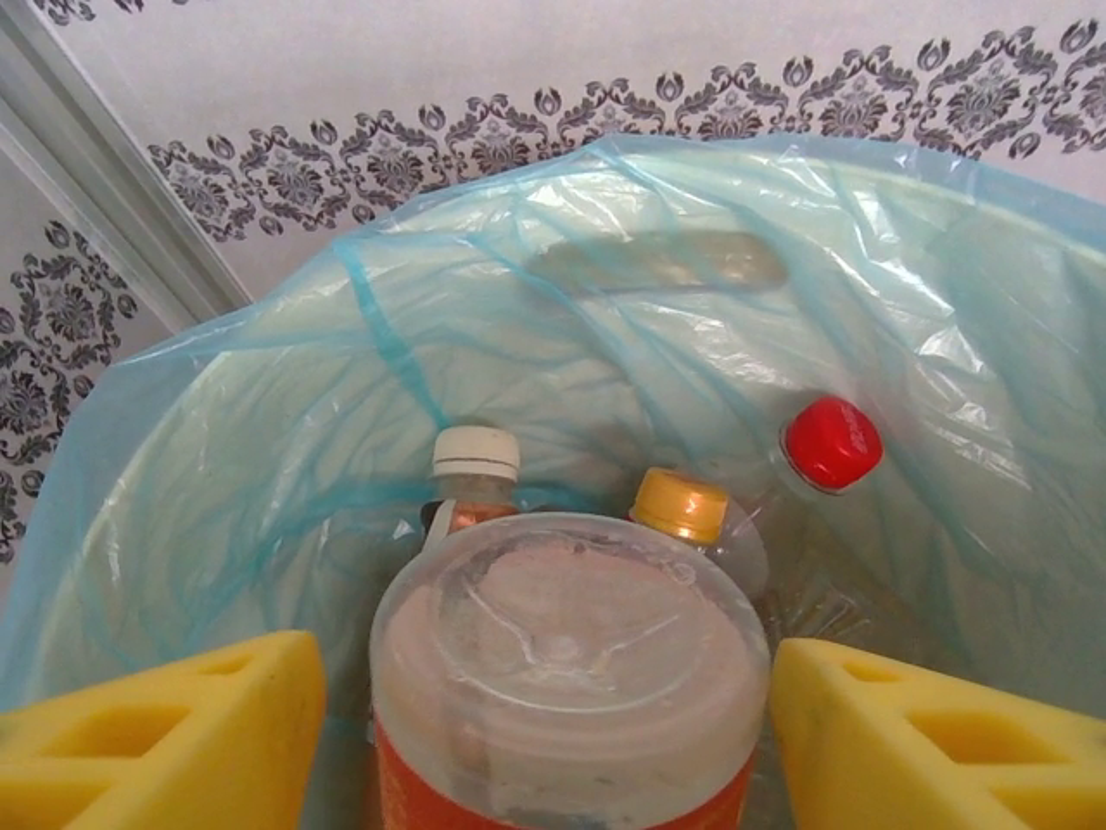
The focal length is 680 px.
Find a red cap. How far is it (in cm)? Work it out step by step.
Location: (833, 443)
Endpoints: (801, 410), (861, 478)
Span in pixels = sqrt((861 - 801)**2 + (478 - 410)**2) = 91 px
True span ~ 3.0 cm
Depth = focal length * true span / span in pixels = 680 * 3.0 / 91 = 22.4 cm
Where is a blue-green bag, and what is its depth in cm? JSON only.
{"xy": [261, 433], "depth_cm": 19.2}
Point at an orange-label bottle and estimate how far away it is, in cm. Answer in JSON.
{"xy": [571, 623], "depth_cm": 9.0}
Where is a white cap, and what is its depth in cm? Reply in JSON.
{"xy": [477, 453], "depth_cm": 24.2}
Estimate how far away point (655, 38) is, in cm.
31.0
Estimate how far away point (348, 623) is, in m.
0.234
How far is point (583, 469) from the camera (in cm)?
29.2
